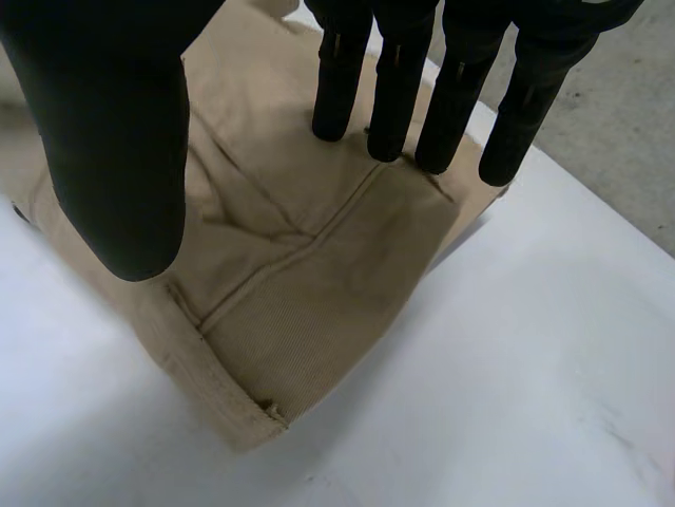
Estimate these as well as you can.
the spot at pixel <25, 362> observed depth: 5 inches
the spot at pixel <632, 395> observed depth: 11 inches
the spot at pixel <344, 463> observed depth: 6 inches
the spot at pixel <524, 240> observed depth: 14 inches
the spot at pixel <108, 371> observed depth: 6 inches
